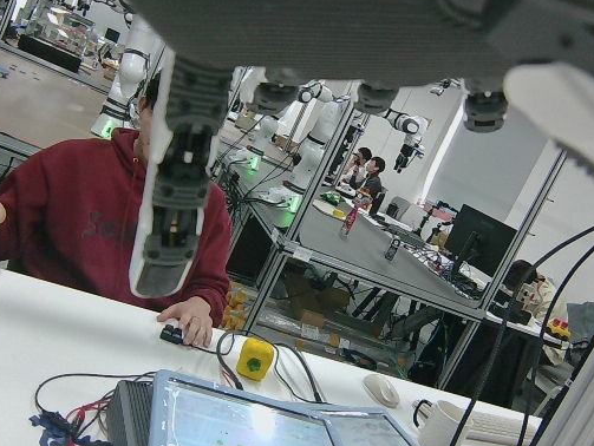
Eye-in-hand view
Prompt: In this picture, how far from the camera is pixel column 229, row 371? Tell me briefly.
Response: It's 990 mm away.

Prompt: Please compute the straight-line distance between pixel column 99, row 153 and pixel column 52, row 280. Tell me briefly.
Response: Roughly 327 mm in a straight line.

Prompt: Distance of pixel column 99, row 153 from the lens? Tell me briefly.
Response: The camera is 1390 mm from pixel column 99, row 153.

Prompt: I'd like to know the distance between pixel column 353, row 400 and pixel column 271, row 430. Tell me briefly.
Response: Best guess: 453 mm.

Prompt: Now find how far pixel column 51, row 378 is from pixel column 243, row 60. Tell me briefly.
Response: The distance is about 878 mm.

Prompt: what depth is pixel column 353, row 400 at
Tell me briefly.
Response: Roughly 1211 mm.

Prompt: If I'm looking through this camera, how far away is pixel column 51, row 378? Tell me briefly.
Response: Depth: 853 mm.

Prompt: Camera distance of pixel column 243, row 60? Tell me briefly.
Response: The depth is 99 mm.

